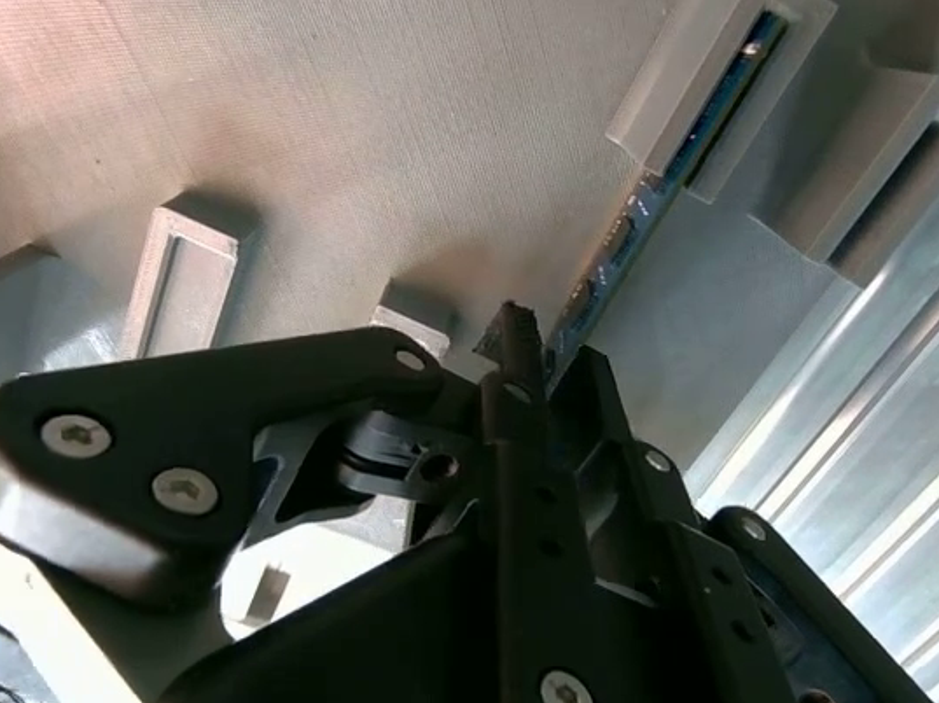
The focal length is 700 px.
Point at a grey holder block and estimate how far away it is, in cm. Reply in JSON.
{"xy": [917, 130], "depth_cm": 11.6}
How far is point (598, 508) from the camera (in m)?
0.122
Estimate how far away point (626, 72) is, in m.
0.133
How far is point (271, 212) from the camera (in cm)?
14.7
